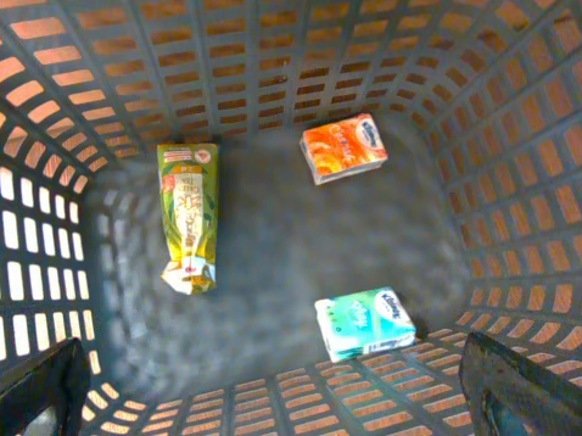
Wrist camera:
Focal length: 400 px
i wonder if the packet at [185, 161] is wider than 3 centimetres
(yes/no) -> Yes
